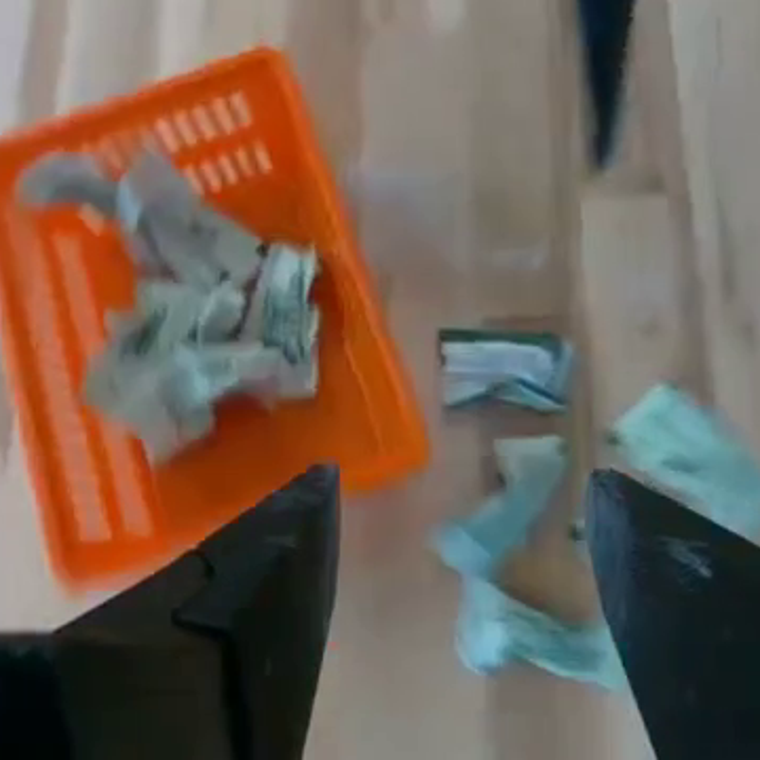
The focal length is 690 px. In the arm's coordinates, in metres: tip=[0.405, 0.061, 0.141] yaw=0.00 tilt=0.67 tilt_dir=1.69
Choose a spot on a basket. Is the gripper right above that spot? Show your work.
Basket: at (127, 514)
Going straight down, the gripper lands at: (477, 560)
Error right in the image ≈ -0.113 m
Error up in the image ≈ 0.013 m
Image right, in the arm's axes = (cos(yaw), sin(yaw)) = (cos(0.00), sin(0.00)) = (1.000, 0.000)
Image up, in the arm's axes = (-sin(yaw), cos(yaw)) = (0.000, 1.000)
Move = error right · image right + error up · image up = -0.113 · (1.000, 0.000) + 0.013 · (0.000, 1.000) = (-0.113, 0.013) m
New position = tip + move = (0.405, 0.061) + (-0.113, 0.013) = (0.292, 0.074) m
Length of the move = √((-0.113)² + 0.013²) = 0.114 m
Lined up (within 0.02 m)? 0.114 ≥ 0.02, so no
